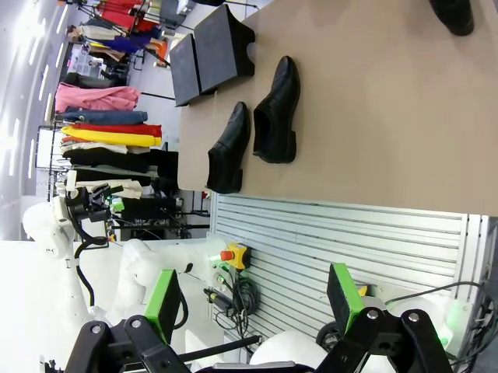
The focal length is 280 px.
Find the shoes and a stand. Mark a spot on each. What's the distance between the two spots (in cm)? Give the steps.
Shoes: pixel (229, 148), depth ≈ 78.6 cm
Stand: pixel (214, 51), depth ≈ 82.2 cm
Gap across the image ≈ 32.9 cm
Depth gap = 82.2 - 78.6 = 3.6 cm
Straight-line distance = √(gap across the image² + depth gap²) = √(32.9² + 3.6²) = 33.1 cm
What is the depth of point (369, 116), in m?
0.50
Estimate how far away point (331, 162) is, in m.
0.58
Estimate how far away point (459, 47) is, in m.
0.34
